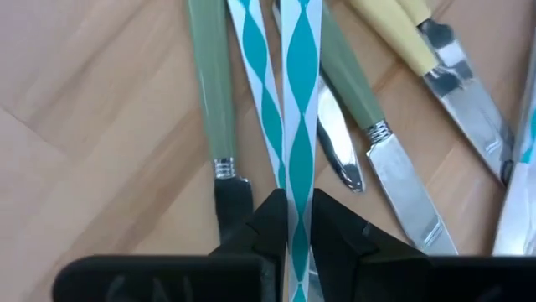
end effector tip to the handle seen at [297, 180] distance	2.2 cm
